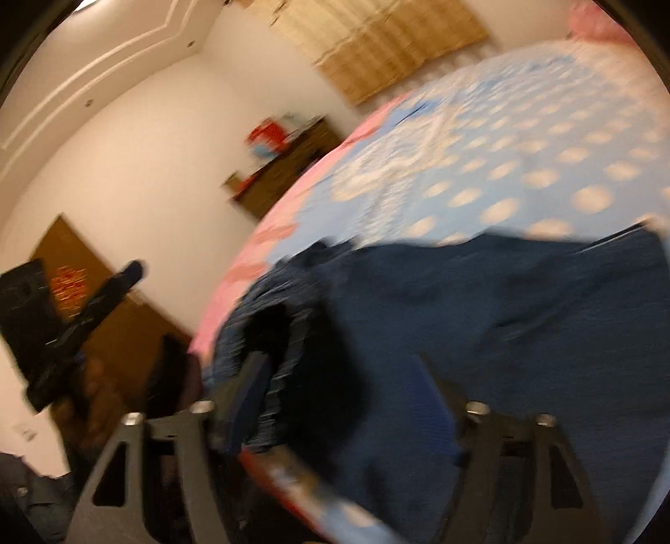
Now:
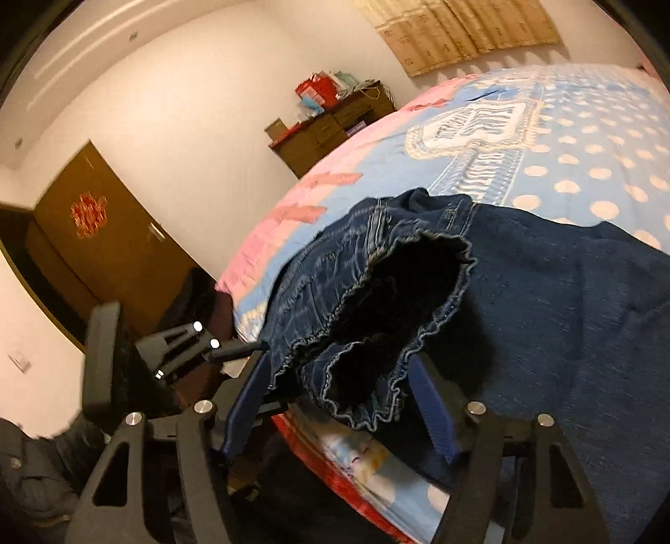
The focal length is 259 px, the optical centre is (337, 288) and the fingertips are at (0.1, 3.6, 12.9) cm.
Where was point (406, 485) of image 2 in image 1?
[334, 504]
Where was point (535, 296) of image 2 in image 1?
[407, 330]
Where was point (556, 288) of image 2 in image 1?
[424, 316]
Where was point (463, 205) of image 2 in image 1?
[346, 253]
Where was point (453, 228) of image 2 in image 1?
[339, 275]
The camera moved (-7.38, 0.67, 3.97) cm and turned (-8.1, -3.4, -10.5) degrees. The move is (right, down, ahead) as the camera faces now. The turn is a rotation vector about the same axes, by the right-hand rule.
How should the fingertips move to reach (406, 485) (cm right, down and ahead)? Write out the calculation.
In image 1: (334, 504)
Lens distortion: too large to triangulate
Depth by eye ~ 13.4 cm
Right of the camera ~ 4.7 cm
Down from the camera ~ 13.5 cm
From the fingertips = (right, down, depth) - fingertips = (4.7, 13.5, 13.4) - (0.1, 3.6, 12.9) = (4.6, 9.9, 0.5) cm
Between the fingers? no
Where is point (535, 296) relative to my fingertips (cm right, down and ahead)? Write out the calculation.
In image 1: (407, 330)
Lens distortion: too large to triangulate
Depth by eye ~ 13.2 cm
Right of the camera ~ 13.0 cm
Down from the camera ~ 0.5 cm
From the fingertips = (right, down, depth) - fingertips = (13.0, 0.5, 13.2) - (0.1, 3.6, 12.9) = (12.9, -3.1, 0.3) cm
Between the fingers? no
